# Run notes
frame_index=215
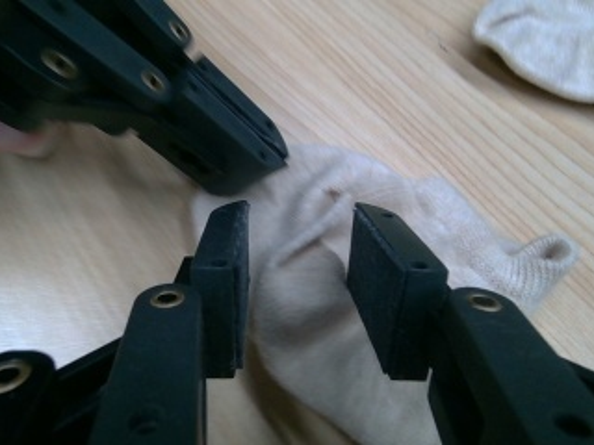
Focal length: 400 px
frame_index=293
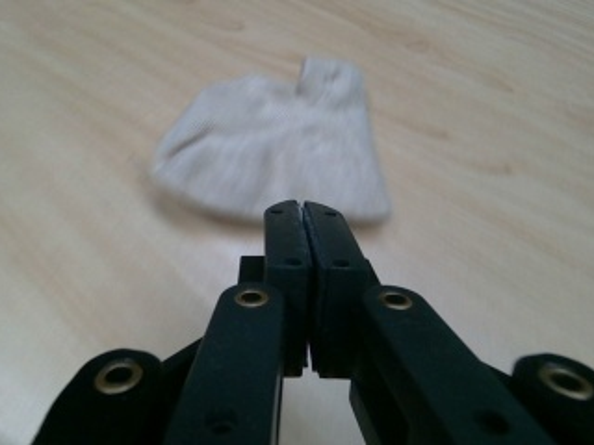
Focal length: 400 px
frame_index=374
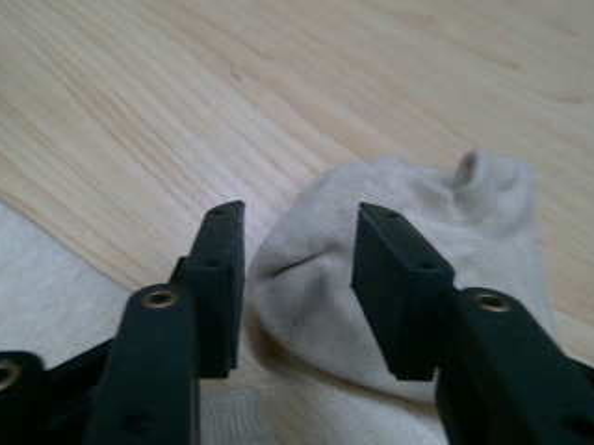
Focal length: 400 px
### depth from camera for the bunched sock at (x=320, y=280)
That's 4.1 inches.

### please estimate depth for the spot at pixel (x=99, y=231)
Looks like 5.1 inches.

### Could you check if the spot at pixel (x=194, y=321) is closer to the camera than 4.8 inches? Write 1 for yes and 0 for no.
1

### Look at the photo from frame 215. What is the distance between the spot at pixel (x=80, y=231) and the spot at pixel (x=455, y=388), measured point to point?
Best guess: 4.3 inches.

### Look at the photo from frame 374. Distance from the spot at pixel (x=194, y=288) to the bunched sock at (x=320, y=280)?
Somewhere around 1.6 inches.

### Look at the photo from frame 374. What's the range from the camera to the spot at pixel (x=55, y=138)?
Maybe 5.7 inches.

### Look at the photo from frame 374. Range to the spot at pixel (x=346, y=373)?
4.4 inches.

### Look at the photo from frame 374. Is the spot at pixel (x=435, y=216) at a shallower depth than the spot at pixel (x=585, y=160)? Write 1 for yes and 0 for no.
1

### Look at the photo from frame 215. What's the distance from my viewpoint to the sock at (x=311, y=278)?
Somewhere near 4.0 inches.

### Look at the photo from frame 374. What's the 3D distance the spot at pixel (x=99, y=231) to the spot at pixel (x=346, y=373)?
roughly 3.5 inches

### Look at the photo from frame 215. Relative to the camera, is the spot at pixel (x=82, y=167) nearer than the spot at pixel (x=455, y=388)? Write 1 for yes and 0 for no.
0

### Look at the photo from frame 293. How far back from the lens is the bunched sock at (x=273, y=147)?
Approximately 6.2 inches.

